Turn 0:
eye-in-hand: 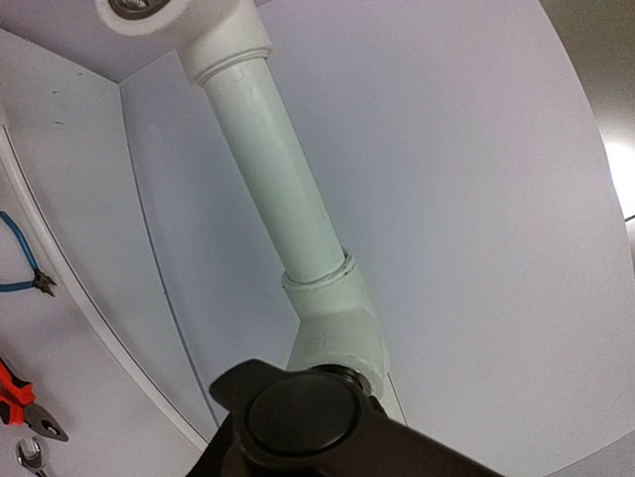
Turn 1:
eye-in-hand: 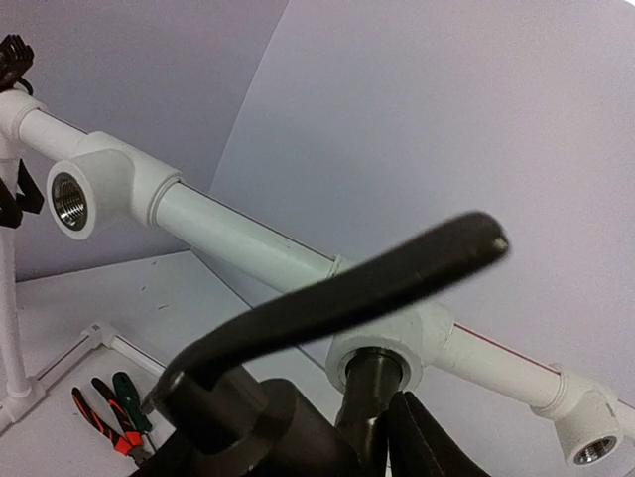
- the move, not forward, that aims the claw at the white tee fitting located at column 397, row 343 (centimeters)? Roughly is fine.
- right 3 cm, up 0 cm
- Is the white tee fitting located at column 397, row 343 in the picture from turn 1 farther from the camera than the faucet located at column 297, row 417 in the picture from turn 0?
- yes
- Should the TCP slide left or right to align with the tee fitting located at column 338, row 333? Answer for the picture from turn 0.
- right
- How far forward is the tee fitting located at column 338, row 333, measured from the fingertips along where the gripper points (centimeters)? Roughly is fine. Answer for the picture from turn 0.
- 3 cm
